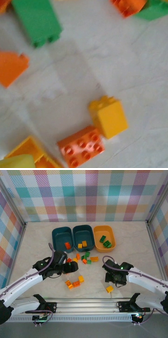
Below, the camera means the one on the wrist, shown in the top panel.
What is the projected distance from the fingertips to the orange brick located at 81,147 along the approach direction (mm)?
about 92 mm
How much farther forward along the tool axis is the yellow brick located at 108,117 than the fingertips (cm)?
about 10.8 cm
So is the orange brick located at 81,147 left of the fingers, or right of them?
left
